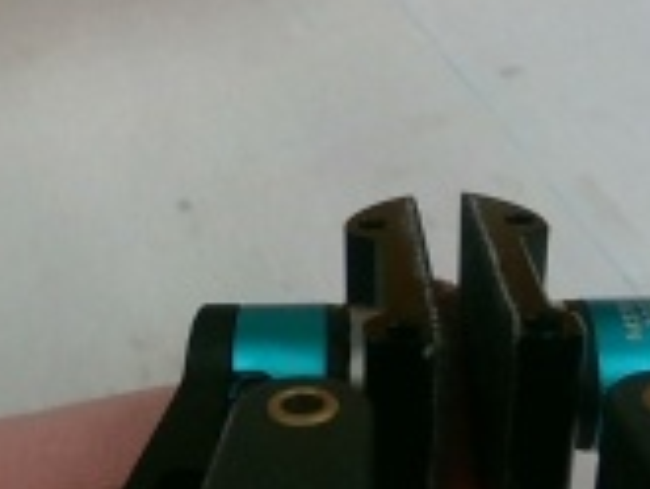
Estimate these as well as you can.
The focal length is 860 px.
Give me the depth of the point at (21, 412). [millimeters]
164 millimeters or so.
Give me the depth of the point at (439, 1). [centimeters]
That's 23 centimeters.
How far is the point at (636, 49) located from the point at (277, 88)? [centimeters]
9 centimeters or so.
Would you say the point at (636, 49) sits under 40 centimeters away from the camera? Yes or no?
yes
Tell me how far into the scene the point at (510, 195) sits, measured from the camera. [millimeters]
192 millimeters, roughly.
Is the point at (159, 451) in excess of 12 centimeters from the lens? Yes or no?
no
